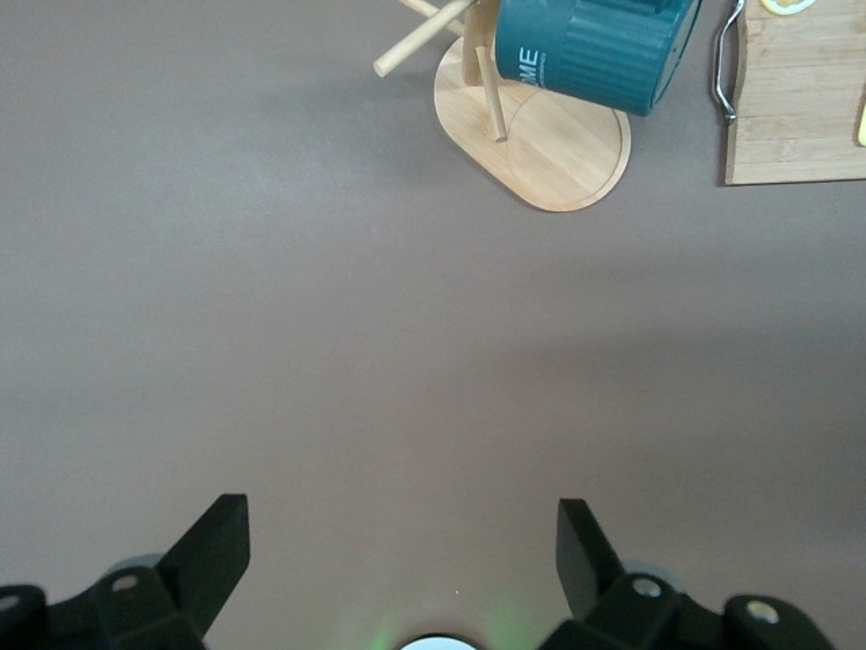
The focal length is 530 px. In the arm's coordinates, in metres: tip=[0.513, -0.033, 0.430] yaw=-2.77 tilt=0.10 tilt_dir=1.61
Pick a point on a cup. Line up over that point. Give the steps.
Cup: pixel (589, 54)
Where the gripper would land: (440, 316)
Offset right in the image ~ 0.094 m
Offset up in the image ~ 0.188 m
Image right, in the arm's axes = (cos(yaw), sin(yaw)) = (cos(-2.77), sin(-2.77)) = (-0.932, -0.363)
Image up, in the arm's axes = (-sin(yaw), cos(yaw)) = (0.363, -0.932)
Move = offset right * image right + offset up * image up = 0.094 * (-0.932, -0.363) + 0.188 * (0.363, -0.932) = (-0.019, -0.209) m
New position = tip + move = (0.513, -0.033) + (-0.019, -0.209) = (0.494, -0.242) m
Length of the move = sqrt((-0.019)**2 + (-0.209)**2) = 0.210 m
Already lined up (within 0.02 m)? 0.210 >= 0.02, so no
